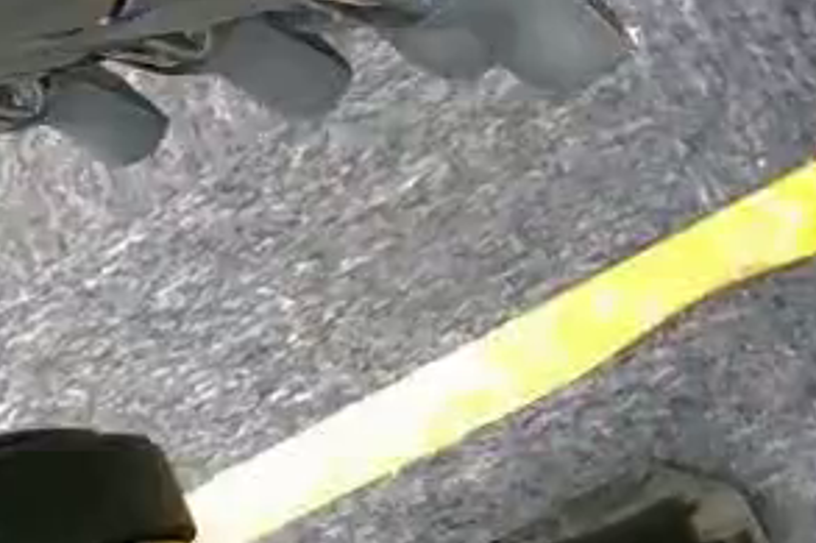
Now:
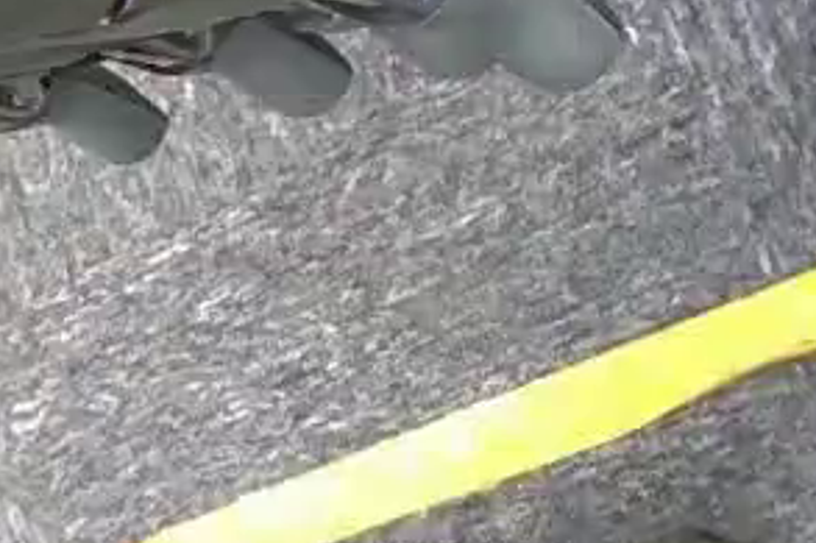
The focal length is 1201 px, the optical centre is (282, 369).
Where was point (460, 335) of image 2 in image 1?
[415, 295]
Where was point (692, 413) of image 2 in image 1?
[646, 346]
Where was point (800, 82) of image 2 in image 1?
[720, 17]
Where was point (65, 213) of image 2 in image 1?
[20, 214]
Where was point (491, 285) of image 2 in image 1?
[440, 243]
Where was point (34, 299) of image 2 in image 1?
out of view
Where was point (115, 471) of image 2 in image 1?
hidden
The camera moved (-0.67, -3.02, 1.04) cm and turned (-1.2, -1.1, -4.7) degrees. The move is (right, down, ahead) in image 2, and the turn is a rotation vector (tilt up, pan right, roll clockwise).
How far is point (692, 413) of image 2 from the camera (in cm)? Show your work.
Match in image 1: (646, 346)
Lens distortion: small
With the camera's turn undone = (646, 346) rotated by (1.2, 1.1, 4.7) degrees = (673, 352)
Parallax in y = 352 - 413 = -61 px
Pixels from centre = 352 - 369 = -17 px
Depth = (focal length * move down - pixels from centre * move ahead) / parallax = (1201 * (-3.02) - (-17) * 1.04) / (-61) = (-3627.02 - (-17.68)) / (-61) = -3609.34 / (-61) = 59.2 cm
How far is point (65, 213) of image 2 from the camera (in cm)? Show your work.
Match in image 1: (20, 214)
Lens distortion: small
With the camera's turn undone = (20, 214) rotated by (1.2, 1.1, 4.7) degrees = (58, 169)
Parallax in y = 169 - 213 = -44 px
Pixels from centre = 169 - 369 = -200 px
Depth = (focal length * move down - pixels from centre * move ahead) / parallax = (1201 * (-3.02) - (-200) * 1.04) / (-44) = (-3627.02 - (-208)) / (-44) = -3419.02 / (-44) = 77.7 cm
